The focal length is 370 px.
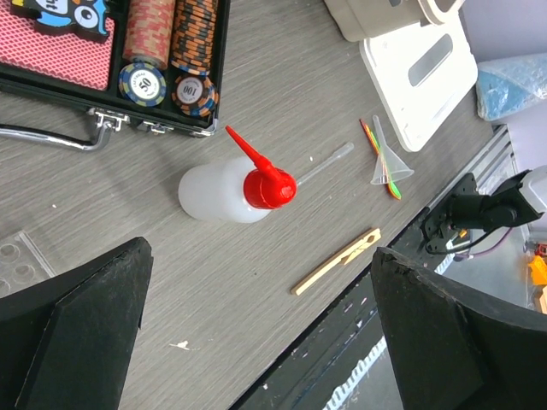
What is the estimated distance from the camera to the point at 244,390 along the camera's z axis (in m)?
0.433

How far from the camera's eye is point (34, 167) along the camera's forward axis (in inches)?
12.17

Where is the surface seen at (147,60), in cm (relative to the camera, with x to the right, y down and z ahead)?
(-11.4, -13.1, 33.1)

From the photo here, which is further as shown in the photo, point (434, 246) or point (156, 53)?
point (434, 246)

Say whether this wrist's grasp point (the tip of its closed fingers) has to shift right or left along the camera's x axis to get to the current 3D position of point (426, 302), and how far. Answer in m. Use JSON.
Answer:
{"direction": "right", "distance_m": 0.046}

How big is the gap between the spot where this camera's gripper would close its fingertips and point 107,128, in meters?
0.233

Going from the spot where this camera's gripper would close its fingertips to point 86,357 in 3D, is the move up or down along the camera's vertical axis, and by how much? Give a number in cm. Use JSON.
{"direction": "down", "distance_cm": 2.1}

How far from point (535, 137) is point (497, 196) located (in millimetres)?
333

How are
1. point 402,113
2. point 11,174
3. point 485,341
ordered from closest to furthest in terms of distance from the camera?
point 485,341 → point 11,174 → point 402,113

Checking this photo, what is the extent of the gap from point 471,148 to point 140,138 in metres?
0.666

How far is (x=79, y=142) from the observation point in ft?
1.055

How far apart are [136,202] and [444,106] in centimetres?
56.7

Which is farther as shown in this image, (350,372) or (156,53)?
(350,372)

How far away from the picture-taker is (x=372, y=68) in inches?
21.96

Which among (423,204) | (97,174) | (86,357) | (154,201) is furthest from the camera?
(423,204)

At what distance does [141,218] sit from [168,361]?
15.2cm

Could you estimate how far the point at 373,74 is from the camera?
0.562 metres

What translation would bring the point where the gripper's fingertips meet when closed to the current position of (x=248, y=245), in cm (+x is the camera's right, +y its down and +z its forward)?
(-2.5, 2.9, 28.7)

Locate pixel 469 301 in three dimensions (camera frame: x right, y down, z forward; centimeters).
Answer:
(4.6, 2.3, 8.7)

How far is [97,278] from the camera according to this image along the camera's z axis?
10.0cm

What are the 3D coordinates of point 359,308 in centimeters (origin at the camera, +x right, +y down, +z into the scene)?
(12.7, 15.4, 55.0)

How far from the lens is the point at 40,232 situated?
312 mm

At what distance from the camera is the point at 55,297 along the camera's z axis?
8.5 cm

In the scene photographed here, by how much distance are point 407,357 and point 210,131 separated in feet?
0.981

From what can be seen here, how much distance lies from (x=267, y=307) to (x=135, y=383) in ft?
0.545

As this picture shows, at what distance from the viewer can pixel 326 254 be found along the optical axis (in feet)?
1.681

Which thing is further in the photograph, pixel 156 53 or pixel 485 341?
pixel 156 53
